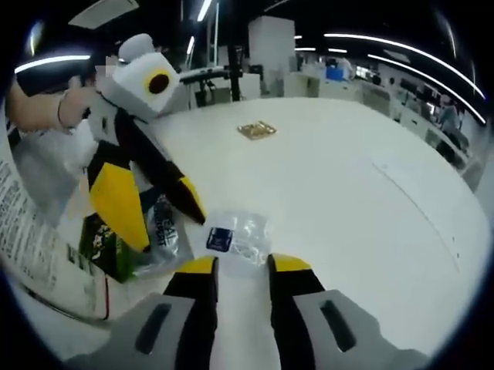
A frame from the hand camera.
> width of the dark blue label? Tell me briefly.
Width-wise, the dark blue label comes in at 21 mm.
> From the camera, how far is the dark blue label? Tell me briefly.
The dark blue label is at a depth of 141 mm.
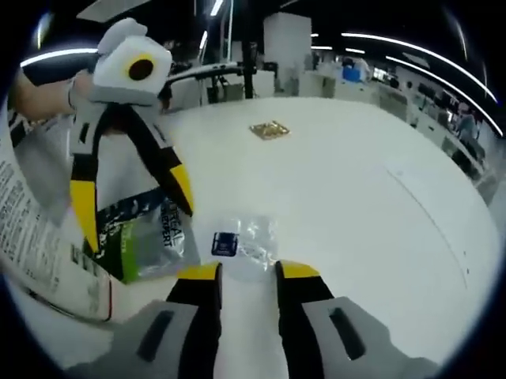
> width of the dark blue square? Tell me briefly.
Width-wise, the dark blue square comes in at 22 mm.
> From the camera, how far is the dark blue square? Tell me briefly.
The dark blue square is at a depth of 138 mm.
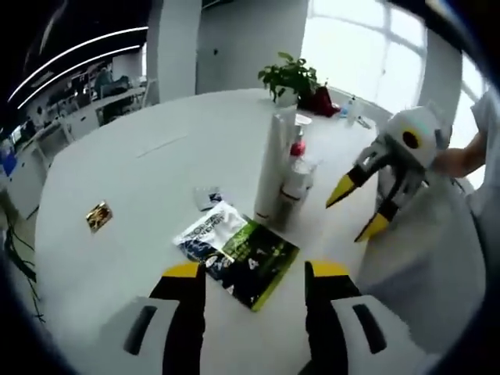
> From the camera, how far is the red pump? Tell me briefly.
The red pump is at a depth of 215 mm.
